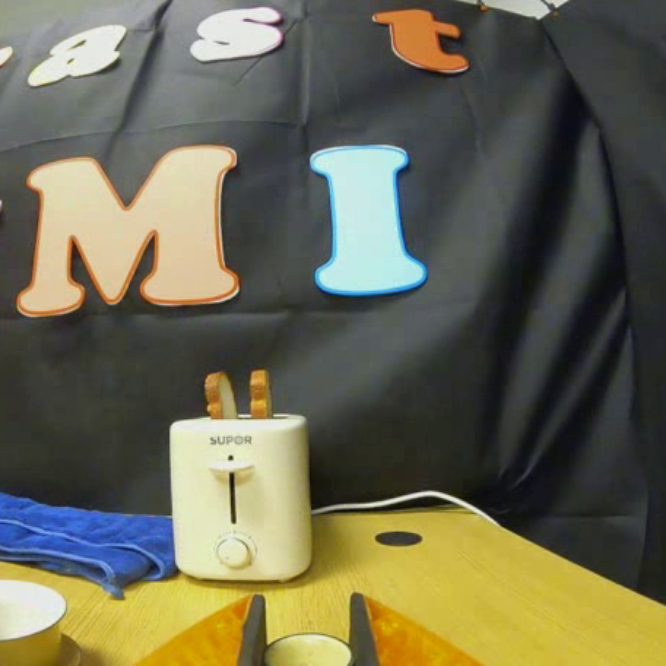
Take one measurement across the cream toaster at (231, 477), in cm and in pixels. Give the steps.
True size ≈ 13.5 cm
Opposite edges: (170, 477), (308, 477)
Apparent size = 308 − 170 = 138 px
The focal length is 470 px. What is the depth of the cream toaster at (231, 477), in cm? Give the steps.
Distance from the camera = focal length × true size ÷ apparent size = 470 × 13.5 ÷ 138 = 46.0 cm
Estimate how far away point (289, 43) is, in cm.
77.2
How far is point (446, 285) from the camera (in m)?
0.730
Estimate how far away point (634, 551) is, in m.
0.604
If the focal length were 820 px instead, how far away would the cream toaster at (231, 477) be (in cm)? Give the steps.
Distance from the camera = focal length × true size ÷ apparent size = 820 × 13.5 ÷ 138 = 80.2 cm
